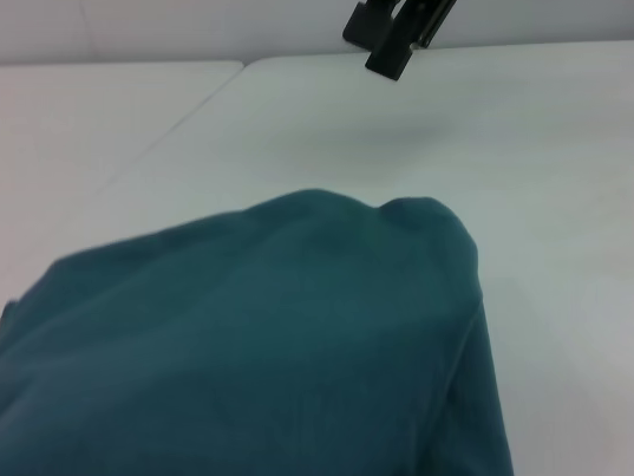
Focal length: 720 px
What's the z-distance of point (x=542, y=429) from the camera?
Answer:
around 27.7 cm
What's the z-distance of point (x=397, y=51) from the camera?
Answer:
around 40.0 cm
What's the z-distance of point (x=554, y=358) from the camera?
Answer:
around 31.0 cm
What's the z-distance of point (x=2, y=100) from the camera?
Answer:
around 75.2 cm
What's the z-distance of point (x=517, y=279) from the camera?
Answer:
around 36.1 cm
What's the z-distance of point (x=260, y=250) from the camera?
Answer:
around 30.2 cm
